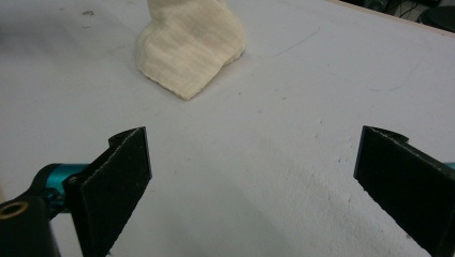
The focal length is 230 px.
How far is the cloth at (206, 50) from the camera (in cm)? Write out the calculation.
True span ≈ 12.2 cm
Edges: (136, 50), (245, 50)
Span in pixels = 245 - 136 = 109 px
Depth = focal length × true span / span in pixels = 230 × 12.2 / 109 = 25.7 cm
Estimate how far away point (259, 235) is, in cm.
14.1
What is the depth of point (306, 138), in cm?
19.4
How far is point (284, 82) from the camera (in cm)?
24.6
